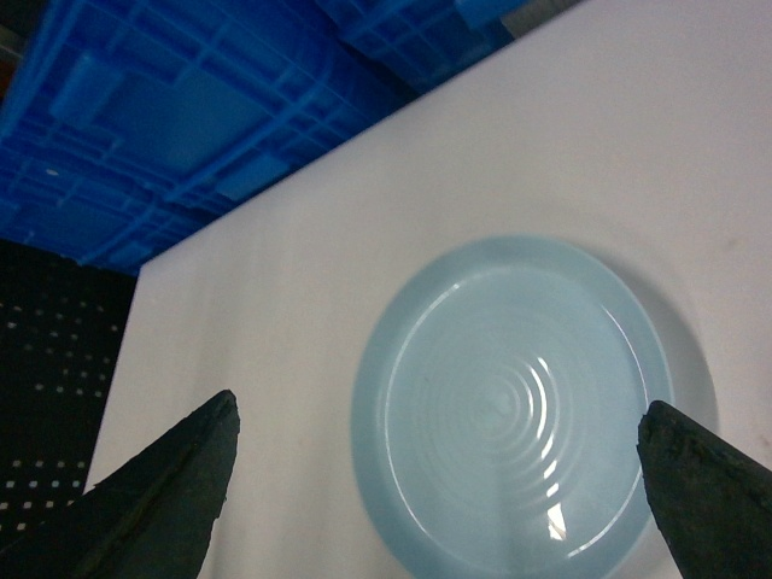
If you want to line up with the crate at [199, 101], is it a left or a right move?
left
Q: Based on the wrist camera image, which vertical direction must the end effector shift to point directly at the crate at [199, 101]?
up
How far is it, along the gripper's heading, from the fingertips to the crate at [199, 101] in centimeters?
36.6 centimeters
